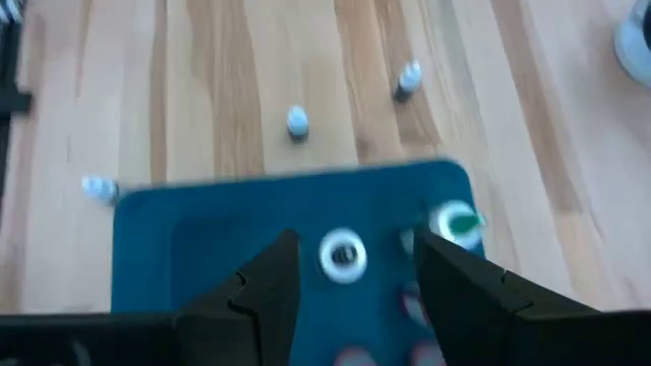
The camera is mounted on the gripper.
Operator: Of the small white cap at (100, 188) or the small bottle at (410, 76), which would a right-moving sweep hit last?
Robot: the small bottle
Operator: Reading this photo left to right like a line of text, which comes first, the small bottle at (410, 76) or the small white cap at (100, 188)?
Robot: the small white cap
